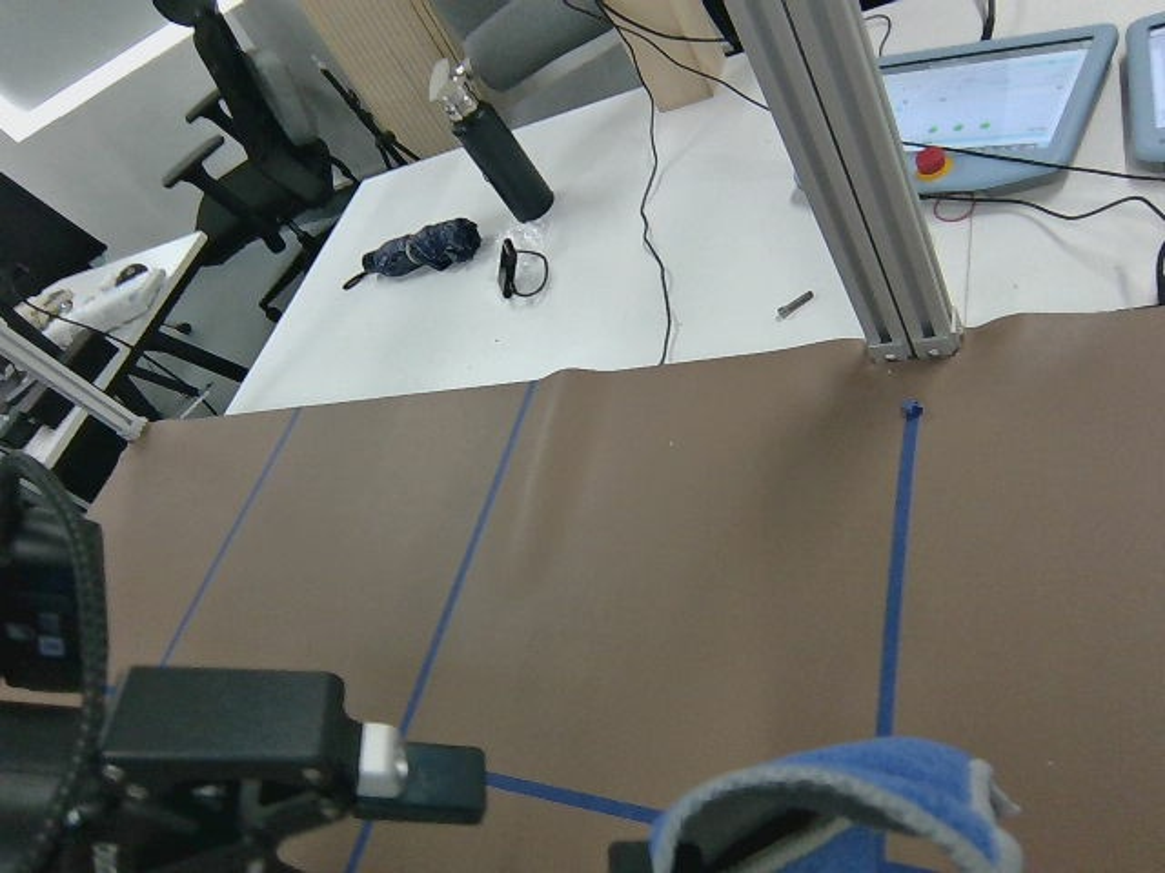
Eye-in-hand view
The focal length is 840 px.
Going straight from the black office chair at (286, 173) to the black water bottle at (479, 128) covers 1.895 meters.
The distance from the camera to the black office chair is 2.831 meters.
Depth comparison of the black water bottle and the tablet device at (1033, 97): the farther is the black water bottle.
